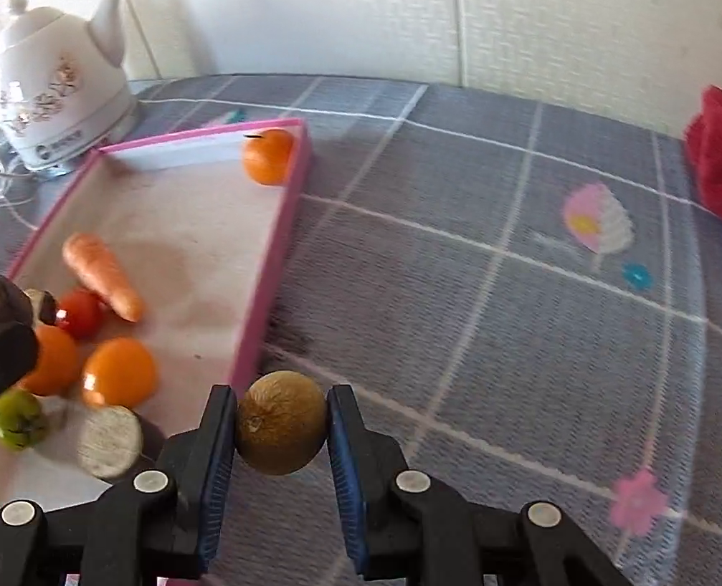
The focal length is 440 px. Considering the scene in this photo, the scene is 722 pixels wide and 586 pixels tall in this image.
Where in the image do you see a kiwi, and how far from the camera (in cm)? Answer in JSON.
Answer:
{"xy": [283, 422], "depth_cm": 10.5}

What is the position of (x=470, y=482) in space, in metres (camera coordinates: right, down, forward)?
(0.046, 0.075, 0.161)

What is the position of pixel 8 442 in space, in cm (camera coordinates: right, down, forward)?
(-17.2, 7.9, 15.9)

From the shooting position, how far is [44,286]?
0.253 m

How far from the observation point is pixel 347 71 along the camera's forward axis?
1.283 feet

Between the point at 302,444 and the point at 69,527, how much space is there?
0.061m

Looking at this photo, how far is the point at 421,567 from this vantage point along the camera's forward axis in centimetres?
6.0

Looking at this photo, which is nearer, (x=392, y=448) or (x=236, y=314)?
(x=392, y=448)

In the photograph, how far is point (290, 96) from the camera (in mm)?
376

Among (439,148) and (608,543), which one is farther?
(439,148)

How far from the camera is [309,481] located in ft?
0.548

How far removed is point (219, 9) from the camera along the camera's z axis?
37.7 cm

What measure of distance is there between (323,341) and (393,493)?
0.134 metres

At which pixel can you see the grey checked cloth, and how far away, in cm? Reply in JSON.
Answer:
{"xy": [505, 239], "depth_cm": 23.9}

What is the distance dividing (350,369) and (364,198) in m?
0.119

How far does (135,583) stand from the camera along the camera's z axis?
0.159ft

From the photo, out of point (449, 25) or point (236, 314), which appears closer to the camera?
point (236, 314)

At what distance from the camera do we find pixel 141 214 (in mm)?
289

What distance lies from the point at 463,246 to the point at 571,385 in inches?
3.80

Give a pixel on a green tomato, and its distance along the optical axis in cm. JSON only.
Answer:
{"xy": [19, 418], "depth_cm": 16.2}
